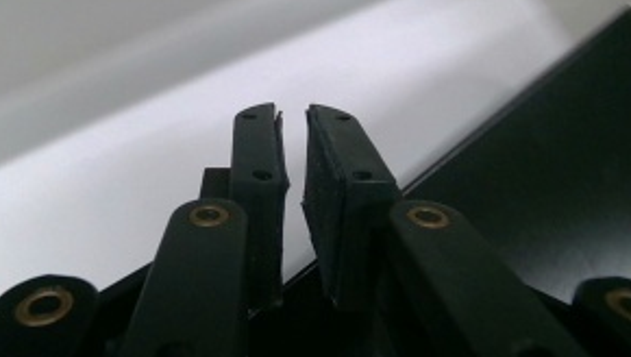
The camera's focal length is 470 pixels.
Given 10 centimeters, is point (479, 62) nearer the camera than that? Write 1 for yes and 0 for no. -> 0
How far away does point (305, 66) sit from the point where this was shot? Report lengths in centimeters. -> It's 16.7 centimeters away.
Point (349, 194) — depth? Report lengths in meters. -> About 0.084 meters.
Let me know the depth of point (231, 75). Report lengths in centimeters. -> Estimated at 16.3 centimeters.
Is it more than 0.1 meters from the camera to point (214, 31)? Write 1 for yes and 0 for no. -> 1
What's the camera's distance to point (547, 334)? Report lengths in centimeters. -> Roughly 5.8 centimeters.
